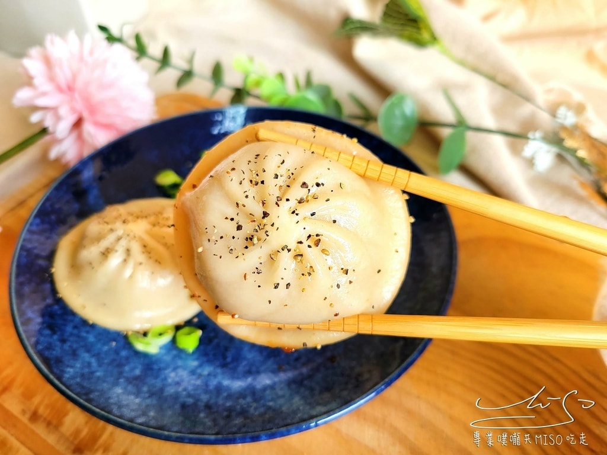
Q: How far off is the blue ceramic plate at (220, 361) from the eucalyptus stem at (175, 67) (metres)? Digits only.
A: 0.174
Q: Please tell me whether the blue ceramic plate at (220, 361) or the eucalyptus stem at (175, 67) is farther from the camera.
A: eucalyptus stem
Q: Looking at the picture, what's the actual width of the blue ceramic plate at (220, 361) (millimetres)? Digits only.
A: 188
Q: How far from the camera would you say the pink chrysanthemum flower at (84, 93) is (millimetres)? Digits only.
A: 323
